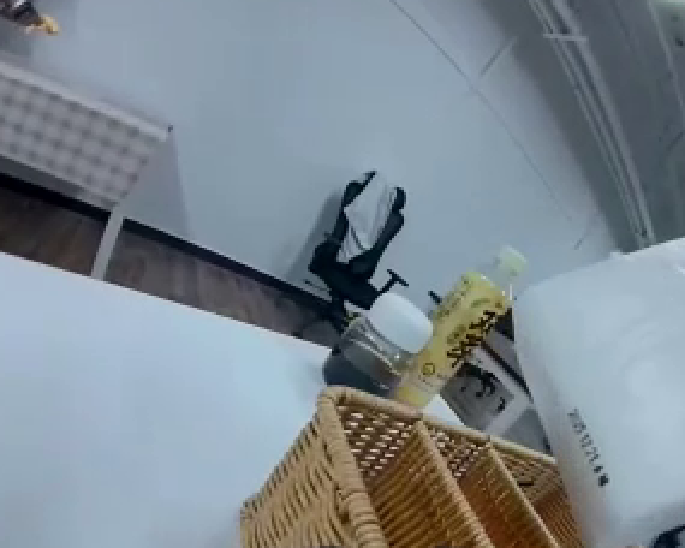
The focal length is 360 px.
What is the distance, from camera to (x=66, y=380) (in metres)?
0.182

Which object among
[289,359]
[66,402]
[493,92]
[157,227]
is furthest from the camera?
[493,92]

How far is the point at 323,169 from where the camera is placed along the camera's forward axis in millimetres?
2578

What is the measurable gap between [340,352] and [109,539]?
0.796ft

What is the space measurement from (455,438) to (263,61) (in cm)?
245.9

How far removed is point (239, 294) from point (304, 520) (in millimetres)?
2343

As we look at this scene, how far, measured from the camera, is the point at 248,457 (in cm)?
20.8

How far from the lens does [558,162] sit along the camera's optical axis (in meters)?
3.298

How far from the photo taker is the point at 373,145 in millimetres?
2630

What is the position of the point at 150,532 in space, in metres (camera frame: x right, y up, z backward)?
(-0.095, -0.113, -0.132)

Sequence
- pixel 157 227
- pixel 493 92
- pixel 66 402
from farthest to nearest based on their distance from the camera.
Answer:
pixel 493 92 > pixel 157 227 > pixel 66 402

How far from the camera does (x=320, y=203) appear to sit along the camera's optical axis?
267.3cm

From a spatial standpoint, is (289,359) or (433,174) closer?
(289,359)

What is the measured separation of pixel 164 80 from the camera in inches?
78.03

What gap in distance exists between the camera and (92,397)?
0.601ft

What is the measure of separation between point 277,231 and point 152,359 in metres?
2.451

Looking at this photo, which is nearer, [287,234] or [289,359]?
[289,359]

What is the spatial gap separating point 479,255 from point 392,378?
3368 millimetres

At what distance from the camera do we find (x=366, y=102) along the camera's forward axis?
97.56 inches

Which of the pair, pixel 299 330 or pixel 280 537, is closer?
pixel 280 537

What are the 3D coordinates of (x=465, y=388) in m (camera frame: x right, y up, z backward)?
(1.221, -1.104, -3.338)

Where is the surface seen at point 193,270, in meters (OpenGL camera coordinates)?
(-0.935, 0.048, -2.284)

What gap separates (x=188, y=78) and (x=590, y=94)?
2.836 metres
